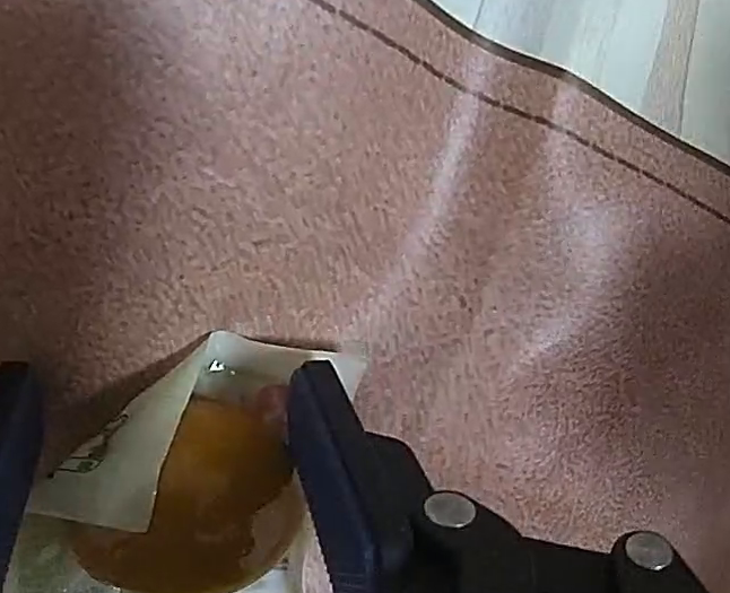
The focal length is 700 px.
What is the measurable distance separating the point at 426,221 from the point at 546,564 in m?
0.064

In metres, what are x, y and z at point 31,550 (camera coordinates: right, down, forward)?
(-0.055, 0.047, 0.106)

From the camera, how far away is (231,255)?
0.369 feet

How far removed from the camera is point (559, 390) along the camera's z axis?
14.5cm

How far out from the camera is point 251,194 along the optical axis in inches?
4.39

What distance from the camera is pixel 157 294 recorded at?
109 mm

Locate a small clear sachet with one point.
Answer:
(191, 477)

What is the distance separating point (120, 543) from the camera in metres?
0.102

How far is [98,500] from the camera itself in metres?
0.103

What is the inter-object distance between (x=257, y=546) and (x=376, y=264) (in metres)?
0.051

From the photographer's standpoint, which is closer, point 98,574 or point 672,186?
point 98,574

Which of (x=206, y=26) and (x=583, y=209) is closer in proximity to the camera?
(x=206, y=26)

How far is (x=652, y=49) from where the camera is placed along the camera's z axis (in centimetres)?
13.6

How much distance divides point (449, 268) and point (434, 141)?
0.023 metres

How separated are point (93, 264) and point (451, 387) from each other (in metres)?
0.071

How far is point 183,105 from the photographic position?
0.344 ft

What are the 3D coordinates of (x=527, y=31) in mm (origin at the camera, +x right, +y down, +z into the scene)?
(33, -48, 124)
